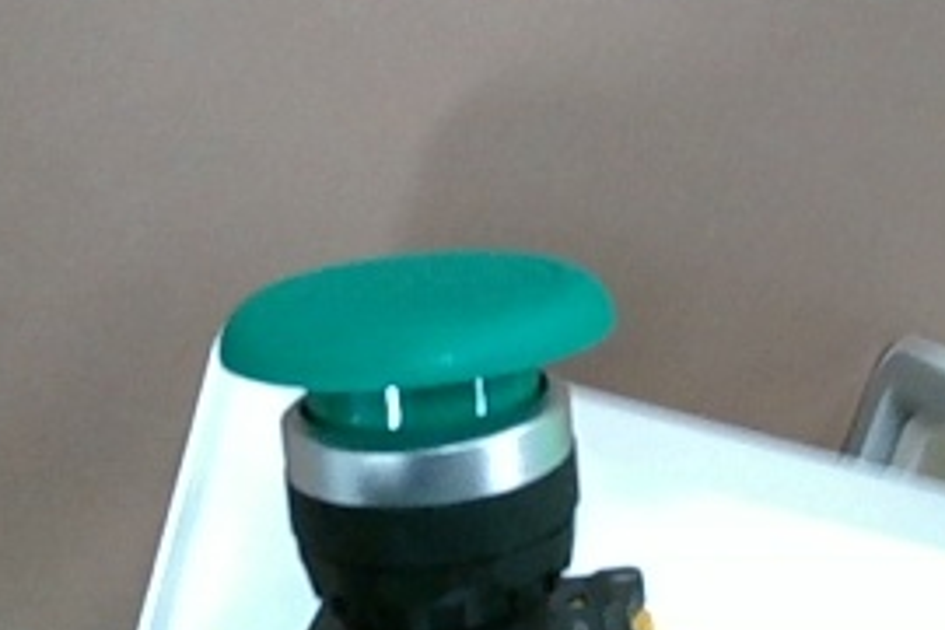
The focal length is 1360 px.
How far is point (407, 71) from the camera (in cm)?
32.7
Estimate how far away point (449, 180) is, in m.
0.334
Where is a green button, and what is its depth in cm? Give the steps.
Pixel: (411, 351)
Edges: (237, 370), (606, 329)
Size in the image = √((606 - 237)² + (370 - 329)²) = 371 px
True size ≈ 3.6 cm
Distance from the camera = focal length · true size / size in the image = 1360 · 3.6 / 371 = 13.2 cm
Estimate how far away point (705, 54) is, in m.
0.333
